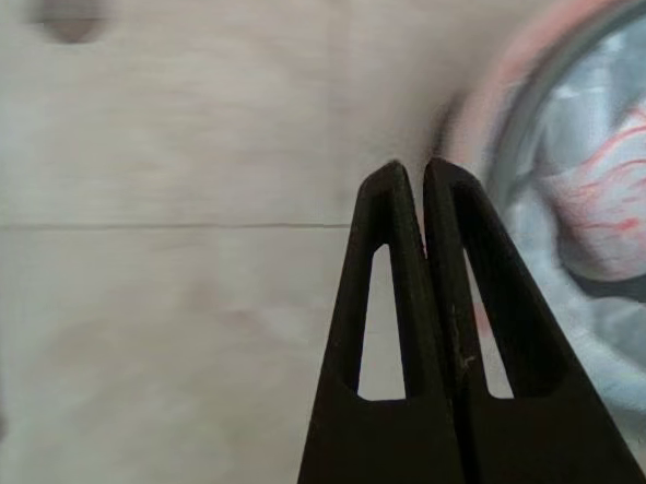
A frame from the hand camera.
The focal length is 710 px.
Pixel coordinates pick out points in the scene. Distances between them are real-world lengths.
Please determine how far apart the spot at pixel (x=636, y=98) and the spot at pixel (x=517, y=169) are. 8.4 cm.
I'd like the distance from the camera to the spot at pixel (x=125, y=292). 63.9 cm.
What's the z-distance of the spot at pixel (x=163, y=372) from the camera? 65.4 cm.
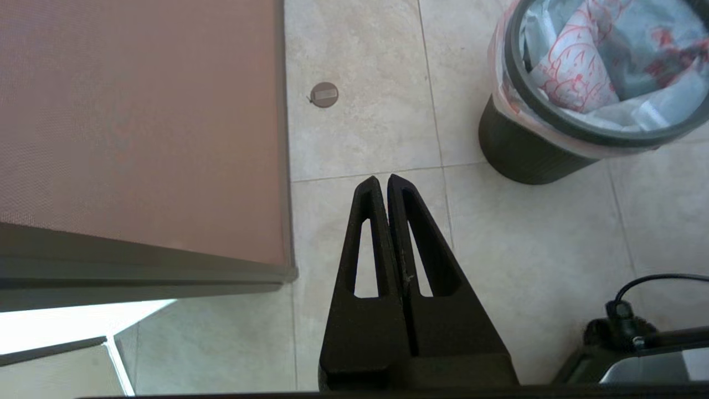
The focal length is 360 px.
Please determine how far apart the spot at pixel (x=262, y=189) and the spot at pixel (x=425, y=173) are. 32.0 cm.
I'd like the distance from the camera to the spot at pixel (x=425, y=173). 70.9 cm.
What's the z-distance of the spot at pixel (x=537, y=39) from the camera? 46.6 cm.
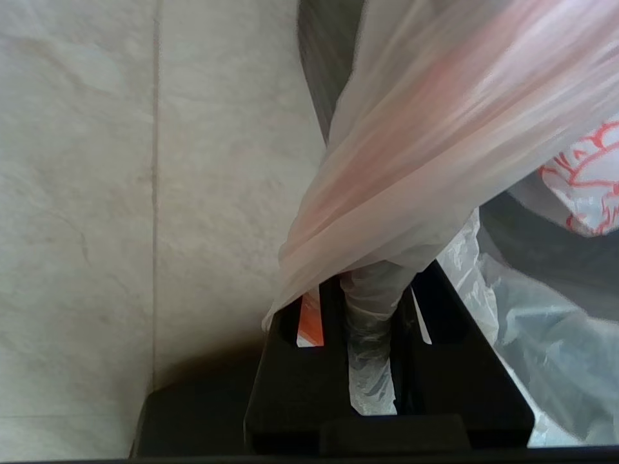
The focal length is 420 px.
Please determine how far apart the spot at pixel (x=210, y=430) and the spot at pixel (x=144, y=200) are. 27.0 cm.
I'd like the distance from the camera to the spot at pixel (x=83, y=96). 33.5 cm.
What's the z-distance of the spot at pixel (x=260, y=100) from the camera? 35.3 cm.
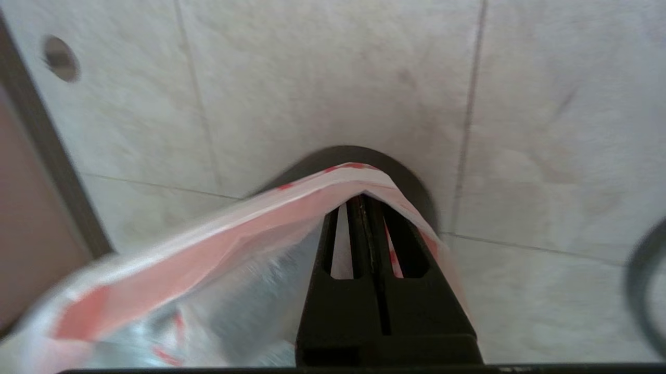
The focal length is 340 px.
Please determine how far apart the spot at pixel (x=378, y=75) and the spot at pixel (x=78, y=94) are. 44.3 cm.
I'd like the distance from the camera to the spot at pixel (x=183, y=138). 44.5 cm.
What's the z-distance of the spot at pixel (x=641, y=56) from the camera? 23.4 cm.
